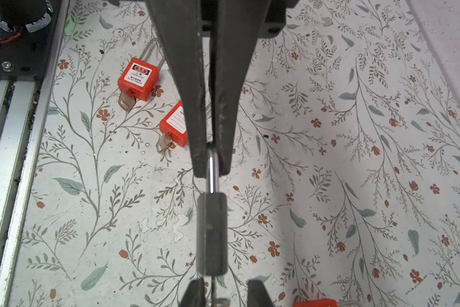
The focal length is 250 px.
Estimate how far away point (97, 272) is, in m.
0.26
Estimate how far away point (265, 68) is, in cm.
41.5
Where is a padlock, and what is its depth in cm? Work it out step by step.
Location: (137, 81)
Endpoints: (127, 65), (155, 83)
Size in pixels = √((155 - 127)² + (83 - 65)²) = 33 px
True size ≈ 4.4 cm
Depth = focal length × true size / size in pixels = 250 × 4.4 / 33 = 33.3 cm
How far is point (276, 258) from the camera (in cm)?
30.2
